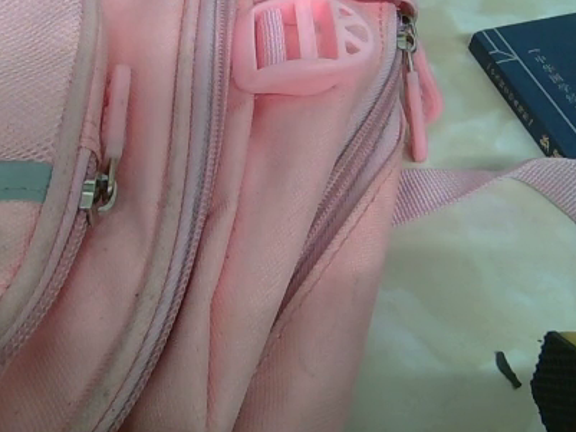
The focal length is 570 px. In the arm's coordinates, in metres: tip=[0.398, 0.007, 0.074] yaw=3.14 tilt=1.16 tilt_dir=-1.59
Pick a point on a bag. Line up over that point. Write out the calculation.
Bag: at (22, 89)
Spot straight below the gripper: (252, 416)
Gap right in the picture ≈ -0.058 m
Gap up in the picture ≈ 0.066 m
Picture right, in the arm's axes = (cos(yaw), sin(yaw)) = (cos(3.14), sin(3.14)) = (-1.000, 0.002)
Picture up, in the arm's axes = (-sin(yaw), cos(yaw)) = (-0.002, -1.000)
Move = gap right * picture right + gap up * picture up = -0.058 * (-1.000, 0.002) + 0.066 * (-0.002, -1.000) = (0.058, -0.066) m
New position = tip + move = (0.398, 0.007) + (0.058, -0.066) = (0.456, -0.059) m
Length of the move = sqrt(0.058^2 + (-0.066)^2) = 0.088 m
Lined up before moving (within 0.02 m)? 0.088 >= 0.02, so no
